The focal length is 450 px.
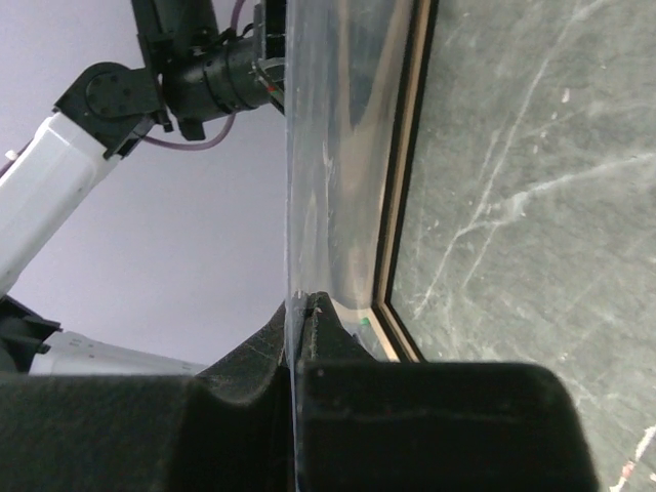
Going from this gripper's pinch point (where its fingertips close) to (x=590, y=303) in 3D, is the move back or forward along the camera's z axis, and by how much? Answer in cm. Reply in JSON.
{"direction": "forward", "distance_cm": 5.4}

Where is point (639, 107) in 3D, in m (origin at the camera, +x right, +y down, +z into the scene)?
(0.123, -0.055, 0.174)

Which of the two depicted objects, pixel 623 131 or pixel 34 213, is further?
pixel 34 213

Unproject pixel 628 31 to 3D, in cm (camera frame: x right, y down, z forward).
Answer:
(12.1, -8.6, 17.6)

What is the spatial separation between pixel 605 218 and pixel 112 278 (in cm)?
63.8

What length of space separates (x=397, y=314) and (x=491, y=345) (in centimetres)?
14.9

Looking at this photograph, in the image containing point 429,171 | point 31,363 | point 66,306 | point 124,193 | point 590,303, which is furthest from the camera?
point 66,306

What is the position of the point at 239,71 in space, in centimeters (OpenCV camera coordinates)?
(-7.4, -14.5, 36.6)

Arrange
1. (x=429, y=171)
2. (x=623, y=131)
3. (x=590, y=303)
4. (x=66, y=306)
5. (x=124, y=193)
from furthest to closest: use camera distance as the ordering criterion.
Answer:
1. (x=66, y=306)
2. (x=124, y=193)
3. (x=429, y=171)
4. (x=590, y=303)
5. (x=623, y=131)

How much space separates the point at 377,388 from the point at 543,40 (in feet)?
0.796

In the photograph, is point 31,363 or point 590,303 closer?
point 590,303

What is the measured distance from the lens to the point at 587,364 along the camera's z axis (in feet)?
0.681

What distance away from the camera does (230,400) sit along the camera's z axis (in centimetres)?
4.1

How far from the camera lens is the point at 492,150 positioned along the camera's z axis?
0.267m

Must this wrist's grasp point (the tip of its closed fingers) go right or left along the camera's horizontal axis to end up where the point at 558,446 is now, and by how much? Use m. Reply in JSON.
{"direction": "right", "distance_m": 0.022}

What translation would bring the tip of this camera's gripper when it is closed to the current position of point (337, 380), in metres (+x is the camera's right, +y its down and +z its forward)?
(0.007, -0.008, -0.116)

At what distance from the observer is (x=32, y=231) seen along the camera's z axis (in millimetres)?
372

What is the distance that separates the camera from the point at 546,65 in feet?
0.720

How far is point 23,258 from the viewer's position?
37.9 cm

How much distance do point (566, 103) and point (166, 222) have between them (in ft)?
1.796

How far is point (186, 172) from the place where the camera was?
0.607m

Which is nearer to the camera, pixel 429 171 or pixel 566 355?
pixel 566 355

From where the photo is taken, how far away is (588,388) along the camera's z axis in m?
0.208

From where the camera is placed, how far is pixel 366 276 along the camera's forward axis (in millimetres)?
468

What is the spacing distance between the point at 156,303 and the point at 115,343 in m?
0.097

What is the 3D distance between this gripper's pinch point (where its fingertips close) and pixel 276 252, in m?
0.564

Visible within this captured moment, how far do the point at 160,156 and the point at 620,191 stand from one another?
53.9 cm
